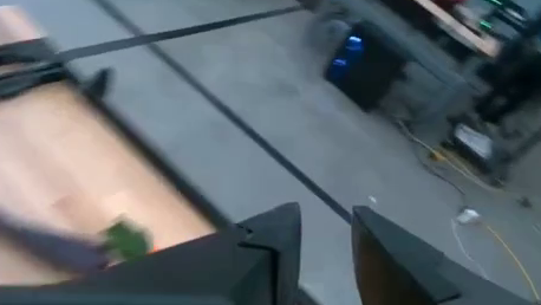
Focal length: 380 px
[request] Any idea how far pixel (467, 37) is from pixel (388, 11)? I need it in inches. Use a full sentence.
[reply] The Euclidean distance from pixel (467, 37) to pixel (388, 11) measures 23.3 in.
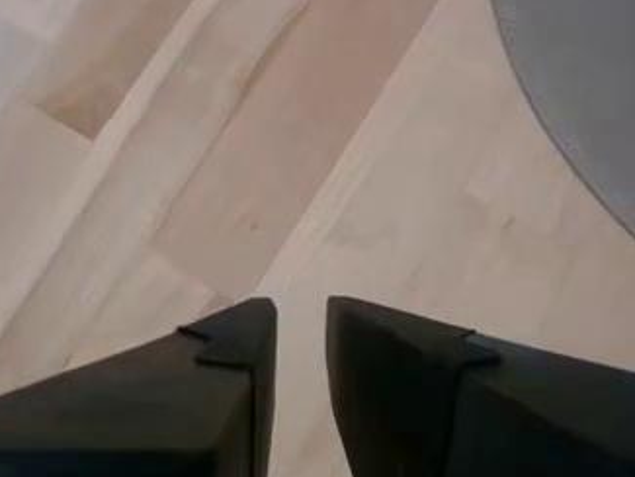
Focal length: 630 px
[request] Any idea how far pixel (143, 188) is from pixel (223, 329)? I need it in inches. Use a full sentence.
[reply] The Euclidean distance from pixel (143, 188) to pixel (223, 329) measures 7.4 in.
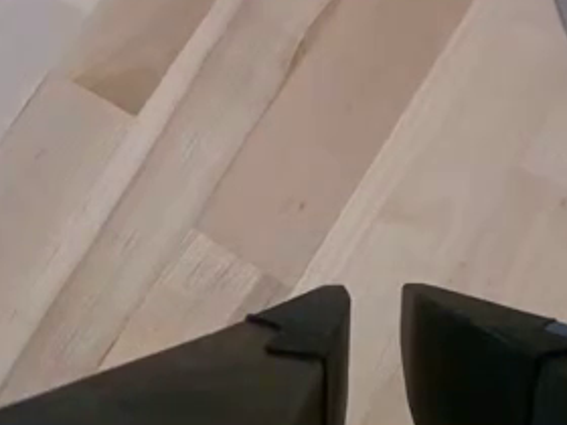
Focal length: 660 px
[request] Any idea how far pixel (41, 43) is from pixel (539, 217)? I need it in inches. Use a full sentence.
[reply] The Euclidean distance from pixel (41, 43) to pixel (539, 217) measures 8.6 in.
